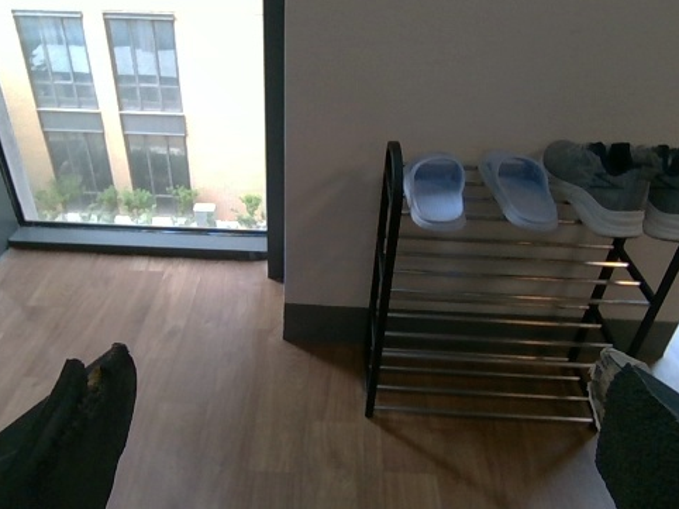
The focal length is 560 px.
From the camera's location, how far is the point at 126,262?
142.8cm

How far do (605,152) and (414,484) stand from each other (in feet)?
2.011

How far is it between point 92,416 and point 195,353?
113.2cm

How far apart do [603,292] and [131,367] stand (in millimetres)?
1221

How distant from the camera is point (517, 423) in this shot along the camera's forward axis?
3.451 ft

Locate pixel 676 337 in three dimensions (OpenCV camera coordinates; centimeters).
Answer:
(76.2, 18.8, 131.0)

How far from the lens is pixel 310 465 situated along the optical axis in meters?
0.962

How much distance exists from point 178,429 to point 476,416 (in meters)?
0.548

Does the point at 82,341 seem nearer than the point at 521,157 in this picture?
No

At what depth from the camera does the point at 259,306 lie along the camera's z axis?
51.28 inches

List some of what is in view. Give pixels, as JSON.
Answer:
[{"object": "rack", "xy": [499, 324]}]

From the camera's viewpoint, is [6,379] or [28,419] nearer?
[28,419]

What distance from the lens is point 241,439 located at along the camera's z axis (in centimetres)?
99.8

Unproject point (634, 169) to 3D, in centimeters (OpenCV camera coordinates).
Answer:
(42.2, -12.1, 82.3)

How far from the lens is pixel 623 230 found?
0.854 m

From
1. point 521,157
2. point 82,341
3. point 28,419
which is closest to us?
point 28,419

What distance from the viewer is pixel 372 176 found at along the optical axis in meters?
1.016

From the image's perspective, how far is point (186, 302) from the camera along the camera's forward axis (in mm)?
1299
